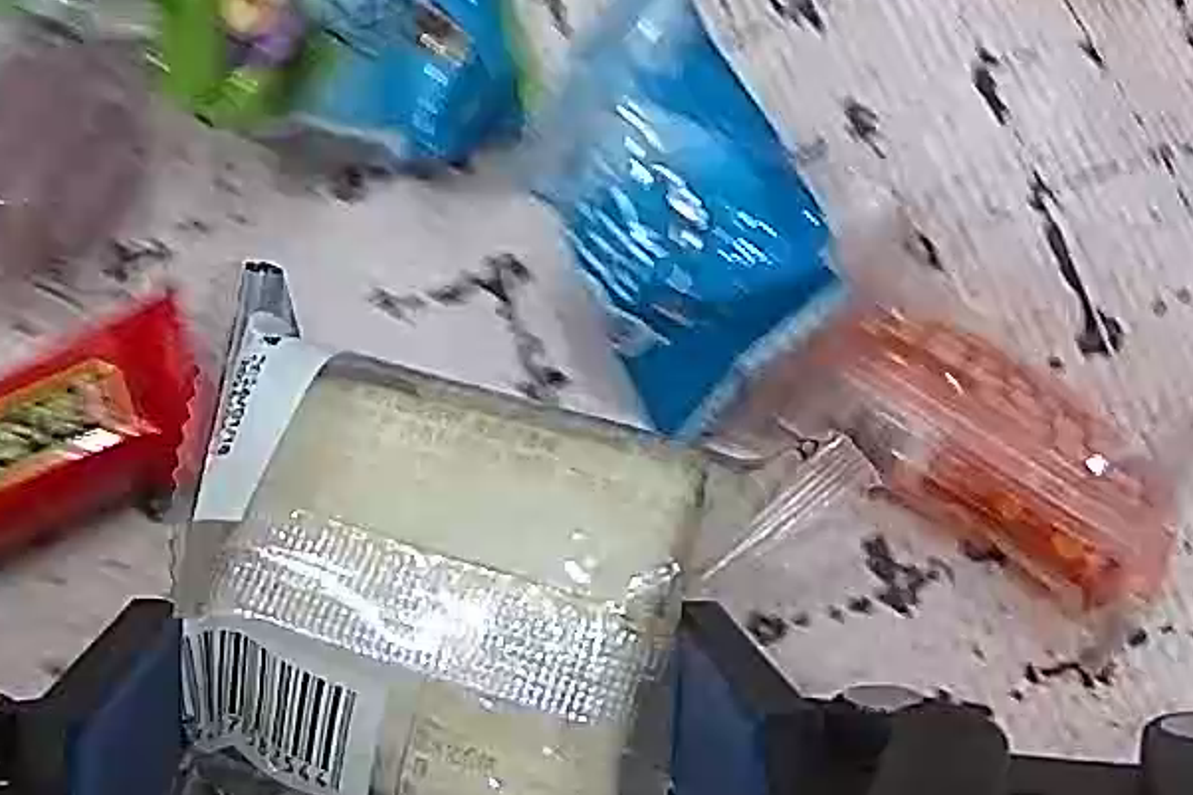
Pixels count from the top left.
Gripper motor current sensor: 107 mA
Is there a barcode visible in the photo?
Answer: Yes, a barcode is visible on the package held by the gripper.
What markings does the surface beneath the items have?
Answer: It is a whitish, wood-like surface with scattered dark cracks and specks.
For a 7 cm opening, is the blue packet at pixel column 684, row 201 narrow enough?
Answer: yes
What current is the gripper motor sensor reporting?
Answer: 107 mA
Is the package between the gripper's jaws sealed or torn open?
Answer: It looks sealed, with its clear wrapper closed around the pale contents.
